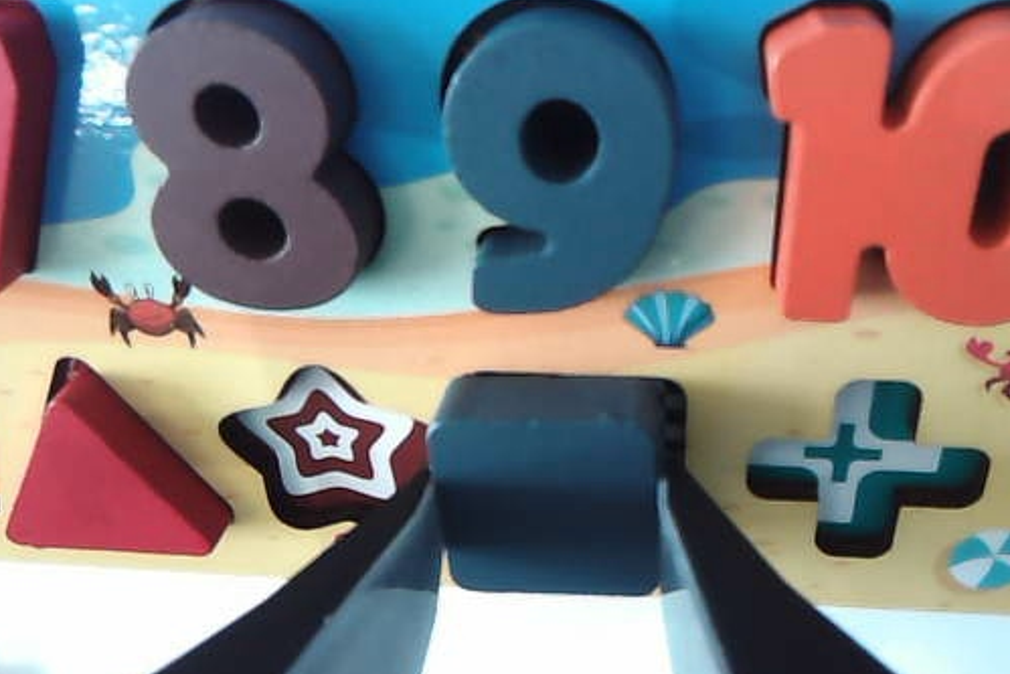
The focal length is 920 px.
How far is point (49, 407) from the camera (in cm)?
14.1
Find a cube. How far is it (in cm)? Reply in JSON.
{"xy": [543, 502], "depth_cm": 12.1}
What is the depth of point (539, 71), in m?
0.105
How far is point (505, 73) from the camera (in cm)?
10.5
